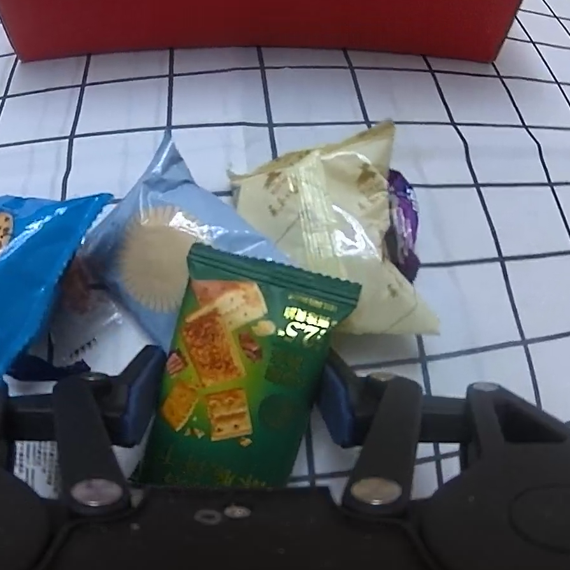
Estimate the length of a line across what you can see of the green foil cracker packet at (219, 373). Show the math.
Real size ≈ 4.1 cm
Opposite edges: (167, 362), (315, 394)
Size in pixels = √((315 − 167)² + (394 − 362)²) = 151 px
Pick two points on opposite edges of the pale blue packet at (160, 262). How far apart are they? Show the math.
Real size ≈ 5.2 cm
Opposite edges: (119, 302), (224, 202)
Size in pixels = √((224 − 119)² + (302 − 202)²) = 145 px
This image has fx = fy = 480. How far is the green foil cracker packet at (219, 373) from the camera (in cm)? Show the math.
Distance from the camera = focal length × real size ÷ size in pixels = 480 × 4.1 ÷ 151 = 13.0 cm
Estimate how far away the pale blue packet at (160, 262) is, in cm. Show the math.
Distance from the camera = focal length × real size ÷ size in pixels = 480 × 5.2 ÷ 145 = 17.2 cm
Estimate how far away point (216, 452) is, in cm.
11.8
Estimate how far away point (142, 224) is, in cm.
16.0
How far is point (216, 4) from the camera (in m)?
0.21
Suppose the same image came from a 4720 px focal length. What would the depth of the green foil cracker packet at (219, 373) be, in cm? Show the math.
Distance from the camera = focal length × real size ÷ size in pixels = 4720 × 4.1 ÷ 151 = 128.2 cm
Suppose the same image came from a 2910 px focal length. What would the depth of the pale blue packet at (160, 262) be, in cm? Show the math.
Distance from the camera = focal length × real size ÷ size in pixels = 2910 × 5.2 ÷ 145 = 104.4 cm
